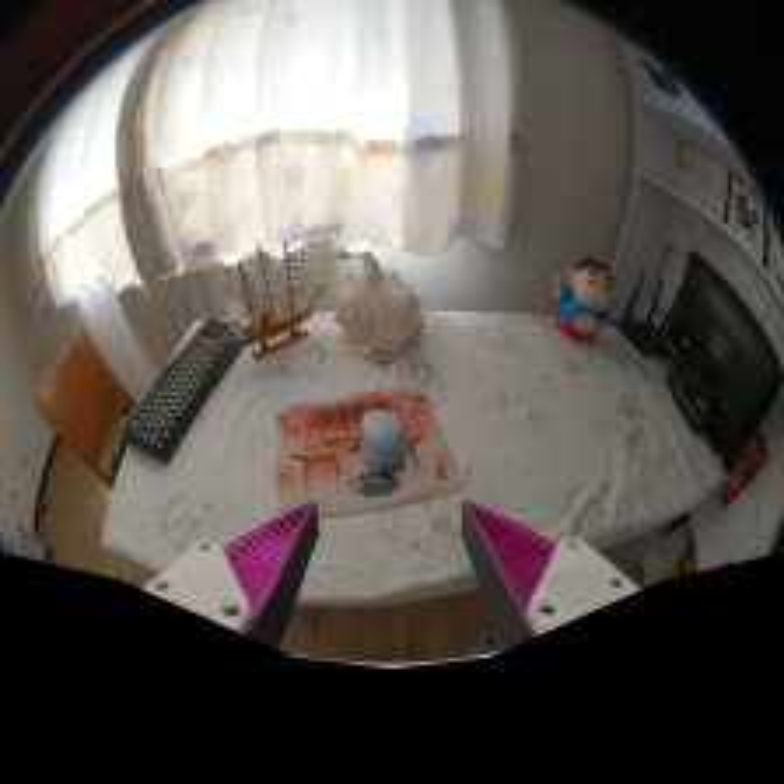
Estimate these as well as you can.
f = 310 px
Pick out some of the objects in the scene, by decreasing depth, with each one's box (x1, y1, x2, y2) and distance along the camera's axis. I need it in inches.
white radiator: [116, 266, 228, 371]; 31.0 in
cartoon boy figurine: [553, 259, 612, 343]; 22.4 in
wooden model ship: [234, 245, 326, 360]; 22.1 in
large conch shell: [336, 252, 424, 360]; 21.7 in
red mouse pad: [276, 388, 462, 518]; 18.1 in
black keyboard: [122, 318, 242, 462]; 16.5 in
blue computer mouse: [360, 410, 406, 469]; 16.3 in

